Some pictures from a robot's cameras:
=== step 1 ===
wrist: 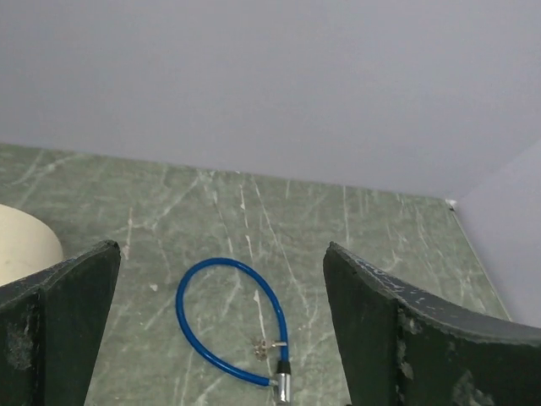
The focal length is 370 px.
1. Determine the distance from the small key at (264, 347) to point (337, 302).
roughly 506 millimetres
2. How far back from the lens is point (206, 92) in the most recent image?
Roughly 634 millimetres.
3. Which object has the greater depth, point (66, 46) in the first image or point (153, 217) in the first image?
The farther one is point (153, 217) in the first image.
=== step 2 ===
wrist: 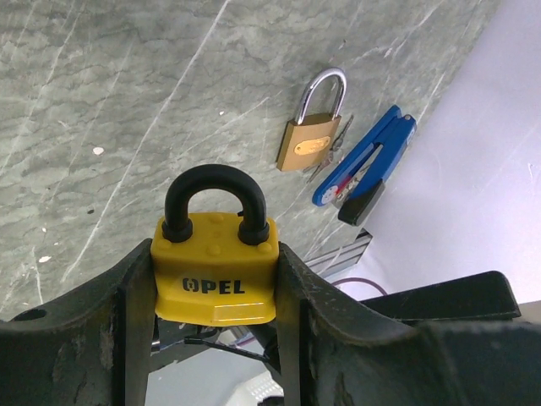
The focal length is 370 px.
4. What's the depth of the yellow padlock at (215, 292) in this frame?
Roughly 124 millimetres from the viewpoint.
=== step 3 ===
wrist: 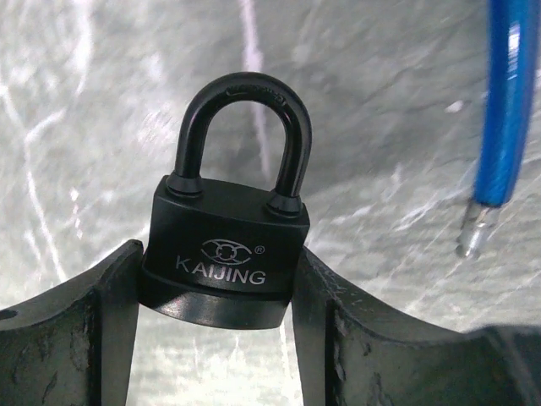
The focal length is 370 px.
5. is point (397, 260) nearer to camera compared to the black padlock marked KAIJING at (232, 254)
no
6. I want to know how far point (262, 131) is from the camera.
Somewhere near 147 millimetres.
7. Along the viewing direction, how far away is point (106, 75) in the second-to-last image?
I'd estimate 206 millimetres.
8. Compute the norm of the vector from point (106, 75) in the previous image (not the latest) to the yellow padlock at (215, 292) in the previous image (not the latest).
It comes to 154 millimetres.
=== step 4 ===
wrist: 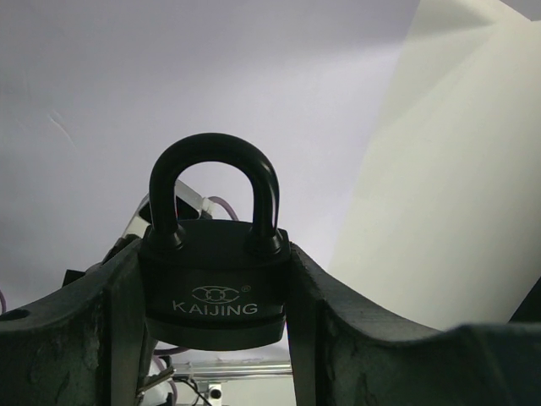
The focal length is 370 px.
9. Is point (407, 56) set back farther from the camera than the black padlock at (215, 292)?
yes
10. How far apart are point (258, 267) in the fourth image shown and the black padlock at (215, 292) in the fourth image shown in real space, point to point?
Best guess: 17 millimetres.
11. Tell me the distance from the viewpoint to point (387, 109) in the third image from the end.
Looks like 456 millimetres.
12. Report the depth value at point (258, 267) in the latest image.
About 121 millimetres from the camera.
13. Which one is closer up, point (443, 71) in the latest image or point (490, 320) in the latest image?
Point (443, 71) in the latest image is nearer the lens.
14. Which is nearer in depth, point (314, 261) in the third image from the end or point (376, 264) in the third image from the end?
It looks like point (314, 261) in the third image from the end is nearer.
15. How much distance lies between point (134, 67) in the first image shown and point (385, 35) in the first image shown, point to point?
About 410 millimetres.
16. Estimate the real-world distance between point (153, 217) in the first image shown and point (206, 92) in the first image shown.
About 244 millimetres apart.
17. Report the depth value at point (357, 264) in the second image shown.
About 757 millimetres from the camera.
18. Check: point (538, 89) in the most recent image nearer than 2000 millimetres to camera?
yes
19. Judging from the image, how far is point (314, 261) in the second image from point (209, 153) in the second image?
roughly 358 millimetres
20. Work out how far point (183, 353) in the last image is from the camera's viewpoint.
Maybe 910 millimetres.
